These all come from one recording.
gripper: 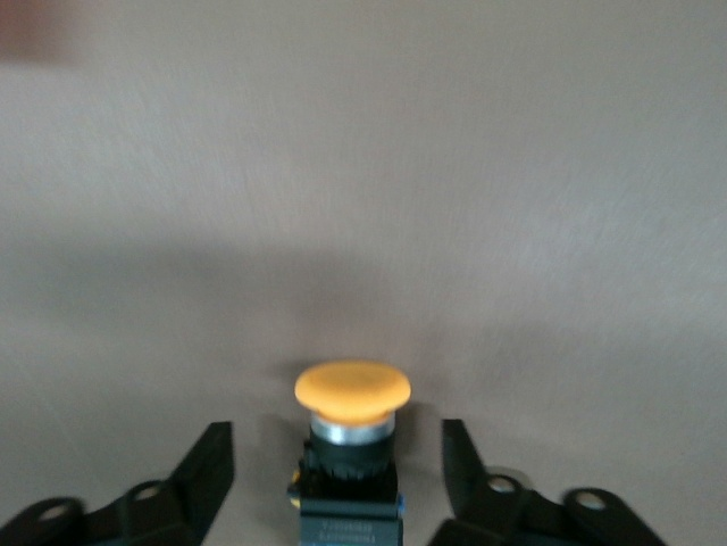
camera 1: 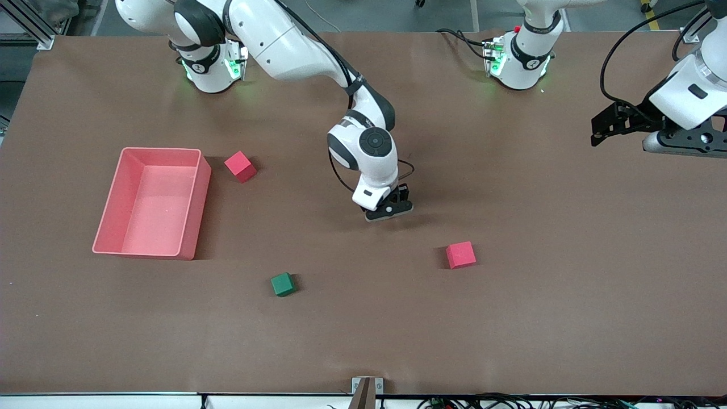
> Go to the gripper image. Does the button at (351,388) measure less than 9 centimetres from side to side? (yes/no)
Yes.
